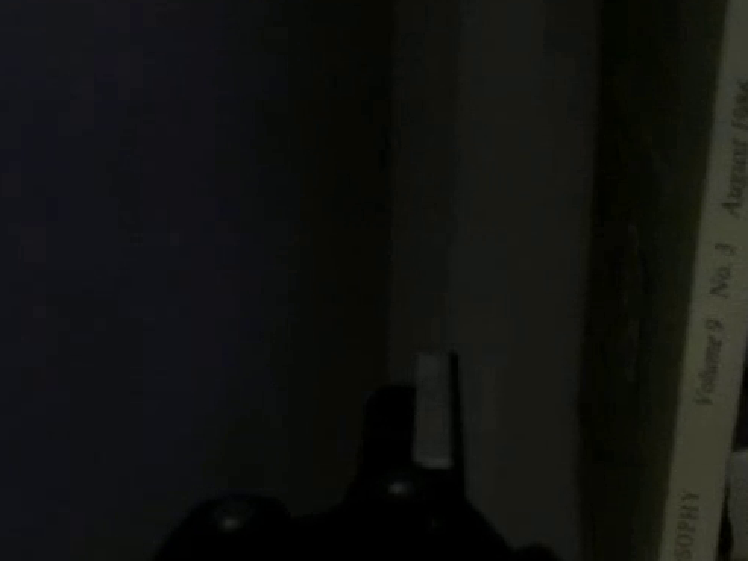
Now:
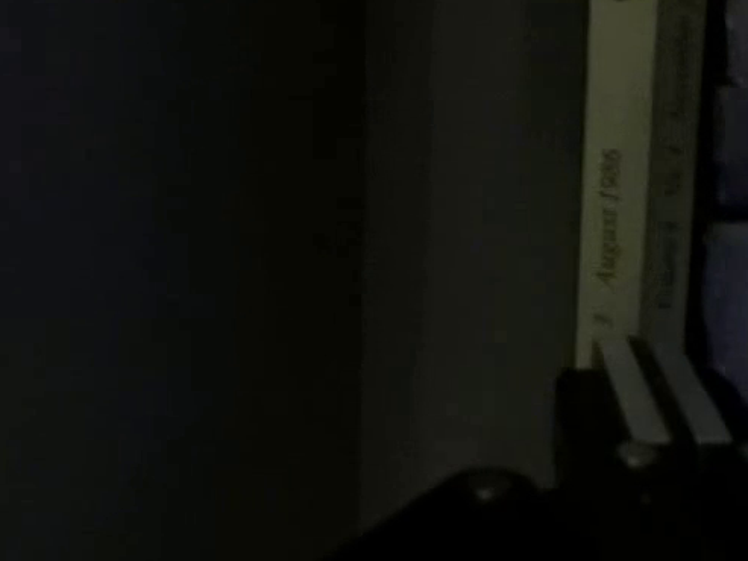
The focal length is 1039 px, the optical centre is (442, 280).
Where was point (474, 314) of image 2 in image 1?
[499, 211]
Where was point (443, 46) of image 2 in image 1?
out of view
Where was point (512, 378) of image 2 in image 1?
[536, 272]
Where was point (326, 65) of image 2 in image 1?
out of view
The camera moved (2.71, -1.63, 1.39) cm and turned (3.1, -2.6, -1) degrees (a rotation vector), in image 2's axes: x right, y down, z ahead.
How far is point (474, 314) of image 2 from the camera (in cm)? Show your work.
In image 1: (499, 211)
Lens distortion: small
Without the rotation = (499, 211) rotated by (-3.1, 2.6, 1) degrees = (547, 269)
Parallax in x = 547 - 474 = 73 px
Pixels from centre = 547 - 442 = 105 px
Depth = (focal length * move right - pixels from centre * move ahead) / parallax = (1039 * 2.71 - 105 * 1.39) / 73 = (2815.69 - 145.95) / 73 = 2669.74 / 73 = 36.6 cm
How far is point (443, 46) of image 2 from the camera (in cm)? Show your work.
In image 1: out of view, so can't triangulate
Depth by eye ~ 34.9 cm
